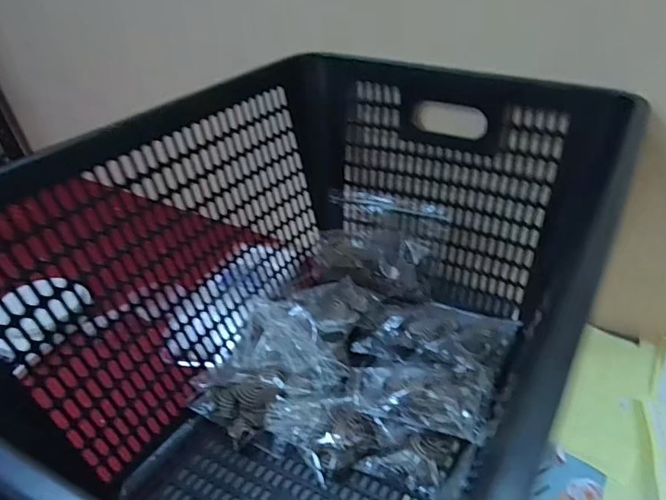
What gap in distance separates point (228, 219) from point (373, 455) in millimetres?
322

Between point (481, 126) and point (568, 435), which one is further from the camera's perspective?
point (481, 126)

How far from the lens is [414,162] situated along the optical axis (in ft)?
2.111

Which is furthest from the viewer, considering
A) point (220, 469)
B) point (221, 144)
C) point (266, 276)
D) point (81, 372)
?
point (266, 276)

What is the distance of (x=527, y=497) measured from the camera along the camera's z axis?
442 millimetres

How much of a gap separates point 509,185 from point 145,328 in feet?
1.469

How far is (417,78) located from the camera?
59.9 centimetres

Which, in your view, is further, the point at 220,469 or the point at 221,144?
the point at 221,144

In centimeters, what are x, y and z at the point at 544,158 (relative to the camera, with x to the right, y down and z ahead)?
(24.4, -10.5, 54.3)

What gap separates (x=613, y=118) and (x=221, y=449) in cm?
54.5

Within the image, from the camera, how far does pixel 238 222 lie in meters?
0.611

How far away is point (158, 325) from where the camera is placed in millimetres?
529

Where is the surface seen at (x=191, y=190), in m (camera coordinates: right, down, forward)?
(-0.150, -0.062, 0.544)

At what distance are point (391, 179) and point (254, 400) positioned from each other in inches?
13.63

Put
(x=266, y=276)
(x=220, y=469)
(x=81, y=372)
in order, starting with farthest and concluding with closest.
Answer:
(x=266, y=276) > (x=220, y=469) > (x=81, y=372)

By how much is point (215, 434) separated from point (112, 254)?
0.737 feet

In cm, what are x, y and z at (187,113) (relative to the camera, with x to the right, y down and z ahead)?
(-14.6, -13.6, 52.5)

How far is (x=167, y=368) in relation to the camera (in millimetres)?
539

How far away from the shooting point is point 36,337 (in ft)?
1.392

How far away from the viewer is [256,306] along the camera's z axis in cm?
64.4

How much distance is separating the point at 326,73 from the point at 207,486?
50.7 centimetres

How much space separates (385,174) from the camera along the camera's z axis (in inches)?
26.74
